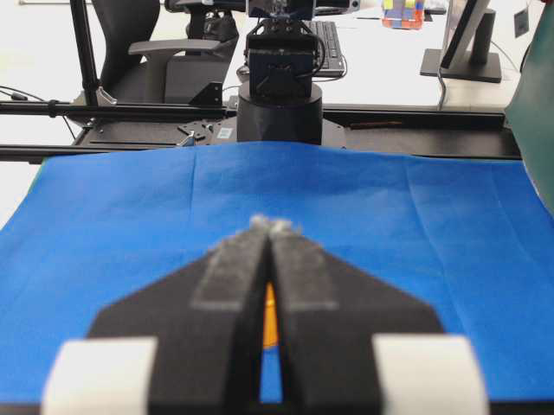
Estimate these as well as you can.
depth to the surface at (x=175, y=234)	665 mm.
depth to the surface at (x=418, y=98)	1096 mm.
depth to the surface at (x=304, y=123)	760 mm.
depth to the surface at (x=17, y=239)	649 mm.
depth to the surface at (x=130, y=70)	1732 mm.
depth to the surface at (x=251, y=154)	780 mm.
